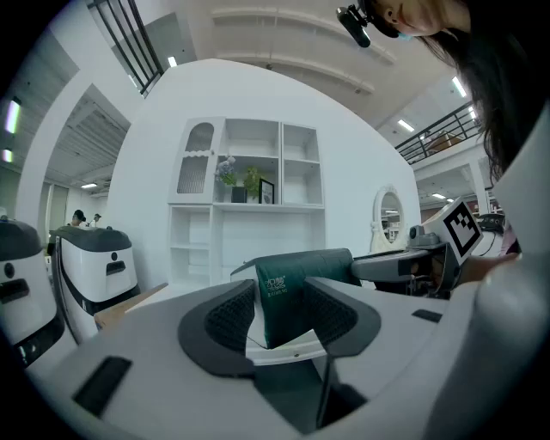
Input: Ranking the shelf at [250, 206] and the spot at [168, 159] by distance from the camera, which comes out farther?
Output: the spot at [168, 159]
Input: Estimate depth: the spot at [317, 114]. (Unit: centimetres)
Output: about 114.3 centimetres
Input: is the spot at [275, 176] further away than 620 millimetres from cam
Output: yes
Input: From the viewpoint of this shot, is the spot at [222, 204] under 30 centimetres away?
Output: no
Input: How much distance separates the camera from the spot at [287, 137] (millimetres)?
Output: about 971 millimetres
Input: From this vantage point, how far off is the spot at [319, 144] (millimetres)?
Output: about 840 millimetres
